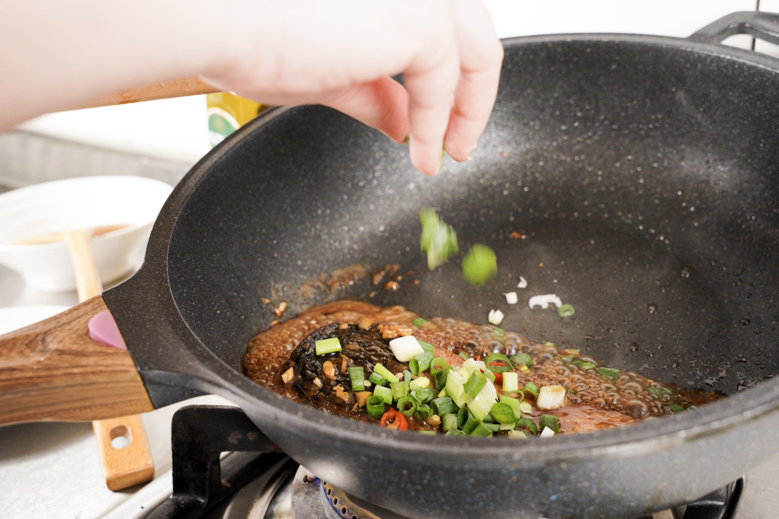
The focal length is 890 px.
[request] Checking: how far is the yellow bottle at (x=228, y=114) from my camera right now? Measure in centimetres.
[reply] 63.8
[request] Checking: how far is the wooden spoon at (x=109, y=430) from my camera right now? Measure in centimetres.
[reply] 50.4
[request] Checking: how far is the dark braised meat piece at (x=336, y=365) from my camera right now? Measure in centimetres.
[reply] 46.2
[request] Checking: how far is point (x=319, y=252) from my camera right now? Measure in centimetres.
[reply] 56.8
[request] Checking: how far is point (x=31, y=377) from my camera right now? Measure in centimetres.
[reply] 35.7
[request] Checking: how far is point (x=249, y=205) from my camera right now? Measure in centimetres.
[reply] 53.0
